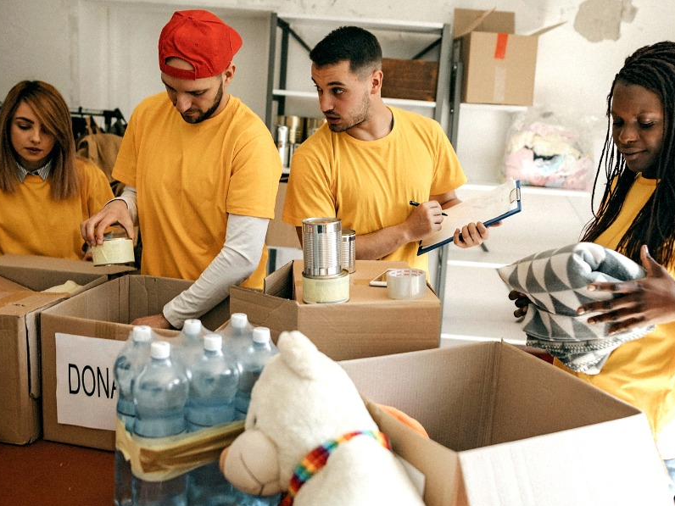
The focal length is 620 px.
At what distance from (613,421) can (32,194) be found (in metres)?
1.86

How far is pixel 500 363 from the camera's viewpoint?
1077 millimetres

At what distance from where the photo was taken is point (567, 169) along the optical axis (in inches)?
121

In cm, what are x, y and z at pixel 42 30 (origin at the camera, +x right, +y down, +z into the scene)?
(-162, -123, 348)

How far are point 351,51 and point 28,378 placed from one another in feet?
3.68

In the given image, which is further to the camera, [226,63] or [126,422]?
[226,63]

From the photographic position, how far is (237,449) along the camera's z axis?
0.77 meters

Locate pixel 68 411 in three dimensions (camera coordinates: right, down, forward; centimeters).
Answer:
(-49, 29, 115)

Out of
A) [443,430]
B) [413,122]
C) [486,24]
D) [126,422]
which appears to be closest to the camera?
[126,422]

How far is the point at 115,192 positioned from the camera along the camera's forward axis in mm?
2963

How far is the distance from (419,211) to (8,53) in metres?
2.94

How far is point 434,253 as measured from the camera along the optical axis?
3.64m

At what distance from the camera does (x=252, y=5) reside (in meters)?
3.37

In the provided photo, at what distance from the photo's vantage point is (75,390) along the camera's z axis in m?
1.14

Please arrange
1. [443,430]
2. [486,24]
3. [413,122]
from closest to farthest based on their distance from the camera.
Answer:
[443,430]
[413,122]
[486,24]

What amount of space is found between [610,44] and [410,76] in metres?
1.20

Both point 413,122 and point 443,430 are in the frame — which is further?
point 413,122

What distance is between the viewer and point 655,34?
333 centimetres

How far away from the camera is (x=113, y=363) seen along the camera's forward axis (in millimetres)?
1107

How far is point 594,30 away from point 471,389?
2954 millimetres

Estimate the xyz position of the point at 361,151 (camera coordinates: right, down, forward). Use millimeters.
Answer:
(71, -293, 1776)

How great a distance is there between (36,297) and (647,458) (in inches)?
43.0

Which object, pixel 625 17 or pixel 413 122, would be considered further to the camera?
pixel 625 17
